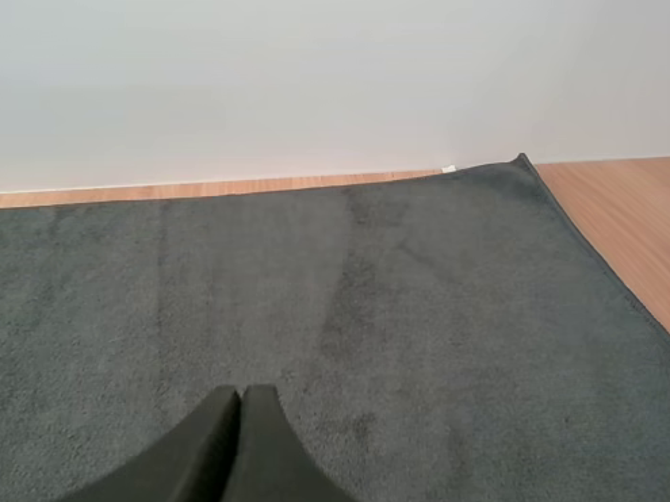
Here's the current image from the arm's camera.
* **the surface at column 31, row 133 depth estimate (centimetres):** 43.1
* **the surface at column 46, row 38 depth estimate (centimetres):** 39.1
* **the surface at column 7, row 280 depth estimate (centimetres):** 34.9
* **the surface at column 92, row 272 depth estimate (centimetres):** 36.3
